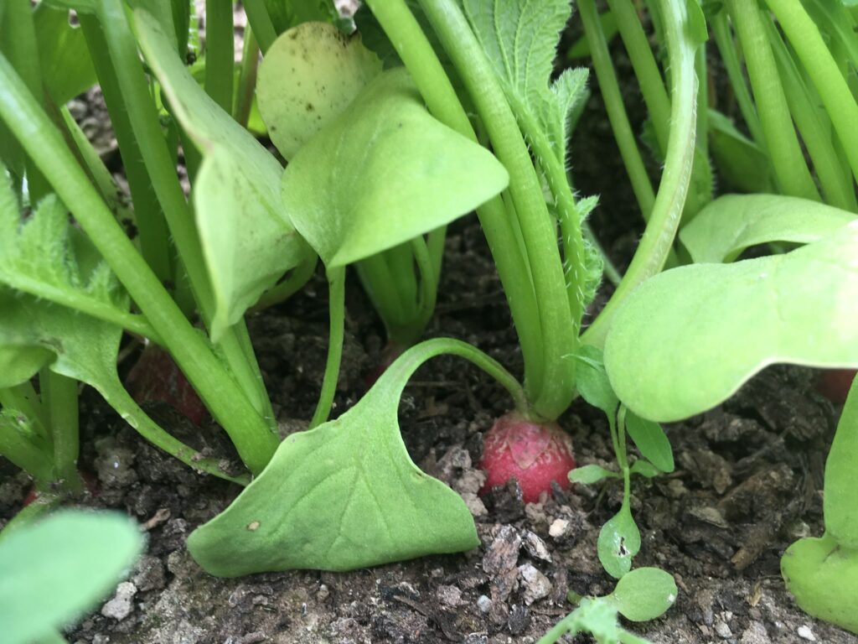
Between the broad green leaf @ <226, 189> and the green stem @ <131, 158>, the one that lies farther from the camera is the green stem.
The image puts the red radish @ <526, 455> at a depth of 31.2 cm.
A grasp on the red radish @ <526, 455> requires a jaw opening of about 2.4 cm.
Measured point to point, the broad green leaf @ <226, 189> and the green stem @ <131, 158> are 8.9 cm apart.
